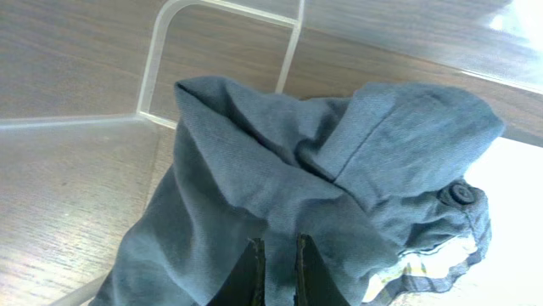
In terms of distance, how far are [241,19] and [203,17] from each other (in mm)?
22

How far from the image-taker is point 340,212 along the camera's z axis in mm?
106

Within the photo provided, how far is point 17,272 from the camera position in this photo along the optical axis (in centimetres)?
19.3

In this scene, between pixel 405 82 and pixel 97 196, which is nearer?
pixel 405 82

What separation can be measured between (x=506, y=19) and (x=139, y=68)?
0.19 metres

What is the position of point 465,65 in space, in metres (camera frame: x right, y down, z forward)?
(0.094, -0.042, 0.131)

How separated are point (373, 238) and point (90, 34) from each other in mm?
192

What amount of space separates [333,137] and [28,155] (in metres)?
0.20

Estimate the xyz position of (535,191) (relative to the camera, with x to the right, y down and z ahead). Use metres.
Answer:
(0.127, 0.019, 0.130)

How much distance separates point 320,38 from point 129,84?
0.11 metres

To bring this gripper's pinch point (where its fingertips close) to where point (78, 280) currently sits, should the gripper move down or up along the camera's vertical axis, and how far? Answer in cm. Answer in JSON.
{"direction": "down", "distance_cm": 5.3}

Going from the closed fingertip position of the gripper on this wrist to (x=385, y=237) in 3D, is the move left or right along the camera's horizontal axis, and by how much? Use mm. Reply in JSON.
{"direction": "right", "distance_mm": 49}

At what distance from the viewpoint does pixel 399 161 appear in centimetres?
10.9

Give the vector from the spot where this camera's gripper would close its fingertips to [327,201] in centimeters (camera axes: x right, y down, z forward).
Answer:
(2.3, -1.6, 1.2)

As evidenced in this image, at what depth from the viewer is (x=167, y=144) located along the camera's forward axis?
0.16 m

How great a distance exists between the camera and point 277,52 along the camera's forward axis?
144 millimetres

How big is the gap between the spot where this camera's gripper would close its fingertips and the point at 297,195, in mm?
23

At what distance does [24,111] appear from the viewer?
0.587 ft

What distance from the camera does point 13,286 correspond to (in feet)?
0.64

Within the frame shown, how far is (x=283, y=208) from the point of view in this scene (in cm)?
10.3

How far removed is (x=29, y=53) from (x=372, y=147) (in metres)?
0.21

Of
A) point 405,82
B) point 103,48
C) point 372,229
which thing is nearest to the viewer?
point 372,229

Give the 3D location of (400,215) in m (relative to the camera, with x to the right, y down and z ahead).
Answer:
(0.054, 0.026, 0.112)

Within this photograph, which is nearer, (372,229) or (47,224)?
(372,229)

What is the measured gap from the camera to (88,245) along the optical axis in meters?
0.18

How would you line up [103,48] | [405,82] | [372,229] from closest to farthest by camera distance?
[372,229] → [405,82] → [103,48]
